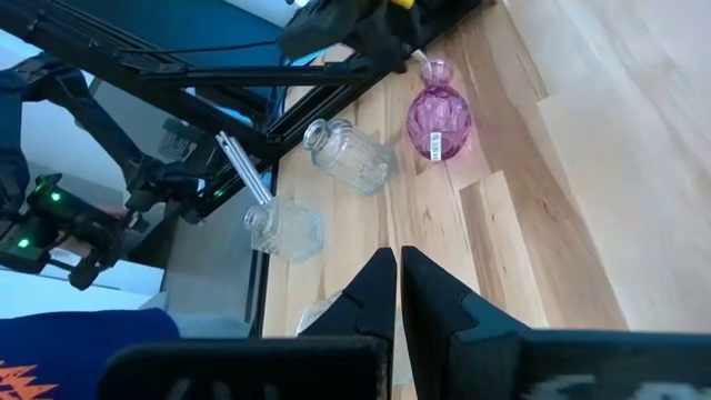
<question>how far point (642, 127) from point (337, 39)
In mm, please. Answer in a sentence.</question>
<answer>I get 218 millimeters.</answer>
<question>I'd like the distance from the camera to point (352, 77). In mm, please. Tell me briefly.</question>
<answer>494 millimeters.</answer>
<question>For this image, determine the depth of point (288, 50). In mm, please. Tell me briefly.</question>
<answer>Around 255 millimeters.</answer>
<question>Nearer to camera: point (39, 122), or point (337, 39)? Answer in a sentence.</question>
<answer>Point (337, 39) is the nearer one.</answer>
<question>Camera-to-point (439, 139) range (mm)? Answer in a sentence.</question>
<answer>Point (439, 139) sits about 322 millimeters away.</answer>
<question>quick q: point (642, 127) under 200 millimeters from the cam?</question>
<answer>no</answer>
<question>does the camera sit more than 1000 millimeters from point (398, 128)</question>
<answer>no</answer>
